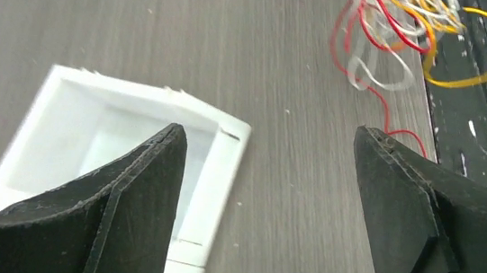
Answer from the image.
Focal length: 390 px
Query: How far does the hand have to reach forward to get level with the white divided tray at (96, 112)? Report lengths in inches.
Result: I'd say 6.1 inches.
Query: What is the lateral distance, with direction, from the gripper tips to the white divided tray at (96, 112)? Report lengths in inches.
Result: About 7.5 inches to the left, I think.
